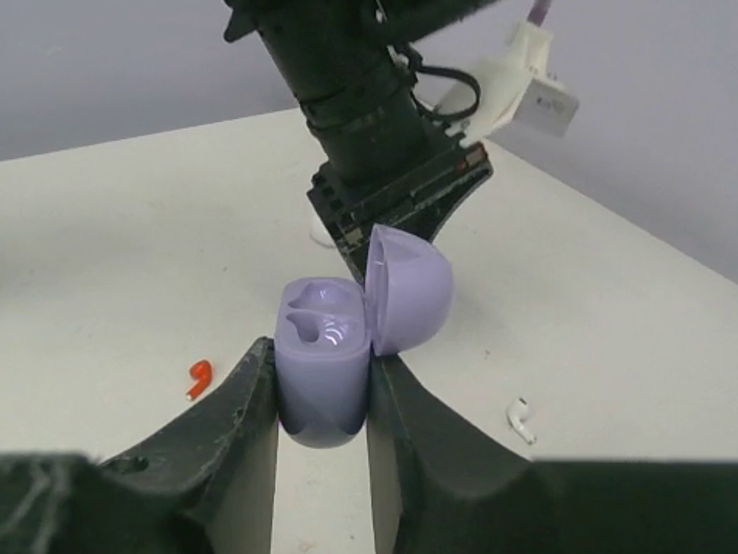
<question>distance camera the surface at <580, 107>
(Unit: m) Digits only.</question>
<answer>0.712</answer>
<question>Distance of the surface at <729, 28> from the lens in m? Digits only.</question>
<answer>0.566</answer>
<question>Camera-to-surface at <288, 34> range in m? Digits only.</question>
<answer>0.285</answer>
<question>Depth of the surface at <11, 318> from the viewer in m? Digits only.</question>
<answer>0.451</answer>
